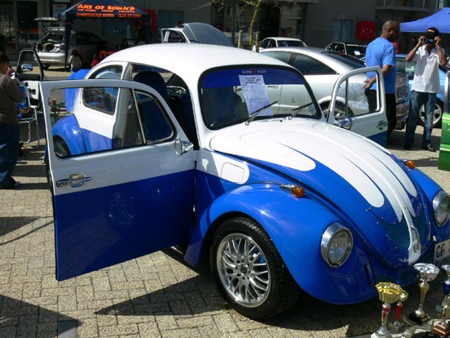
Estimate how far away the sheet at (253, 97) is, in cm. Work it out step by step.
Opposite edges: (250, 74), (262, 116)
Actual size ≈ 29.1 cm
Size in pixels = √((262 − 250)² + (116 − 74)²) = 44 px
Focal length ≈ 530 px
Distance = focal length × actual size / size in pixels = 530 × 29.1 / 44 = 350.5 cm
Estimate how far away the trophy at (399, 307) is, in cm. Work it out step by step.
Opposite edges: (407, 292), (396, 331)
Actual size ≈ 23.2 cm
Size in pixels = √((407 − 396)² + (331 − 292)²) = 41 px
Distance = focal length × actual size / size in pixels = 530 × 23.2 / 41 = 299.9 cm
